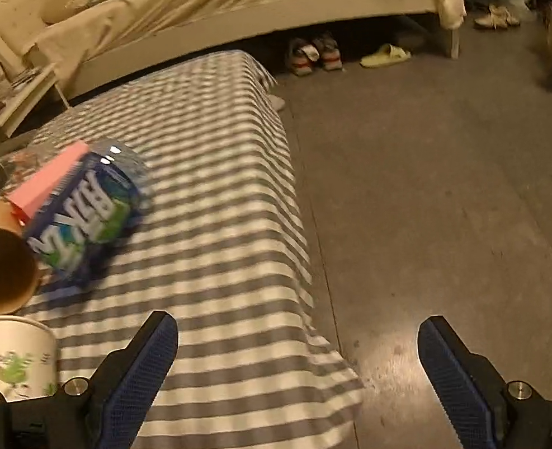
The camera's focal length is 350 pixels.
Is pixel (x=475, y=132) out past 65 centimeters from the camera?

Yes

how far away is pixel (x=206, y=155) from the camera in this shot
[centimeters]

31.8 centimeters.

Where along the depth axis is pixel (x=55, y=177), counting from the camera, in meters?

About 0.273 meters from the camera.

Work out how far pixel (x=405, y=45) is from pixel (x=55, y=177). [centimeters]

Best guess: 167.9 centimeters.

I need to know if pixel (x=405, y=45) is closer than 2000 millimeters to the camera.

Yes

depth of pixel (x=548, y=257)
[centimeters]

66.5 centimeters from the camera.

